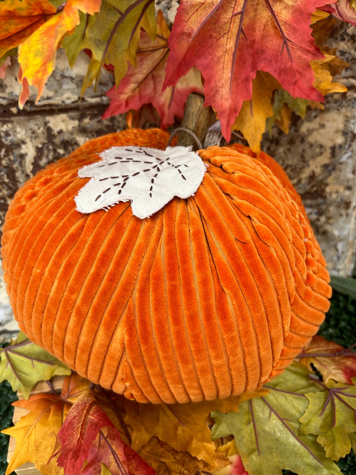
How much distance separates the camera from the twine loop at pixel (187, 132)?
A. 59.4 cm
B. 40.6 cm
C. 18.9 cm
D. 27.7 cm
B
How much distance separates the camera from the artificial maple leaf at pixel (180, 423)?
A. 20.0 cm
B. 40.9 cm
B
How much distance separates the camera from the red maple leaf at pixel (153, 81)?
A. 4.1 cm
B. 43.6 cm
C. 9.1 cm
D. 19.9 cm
B
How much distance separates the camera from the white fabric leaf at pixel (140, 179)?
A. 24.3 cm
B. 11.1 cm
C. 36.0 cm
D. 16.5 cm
C
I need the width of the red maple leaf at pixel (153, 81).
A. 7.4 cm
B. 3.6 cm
A
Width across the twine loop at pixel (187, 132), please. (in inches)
0.9 in
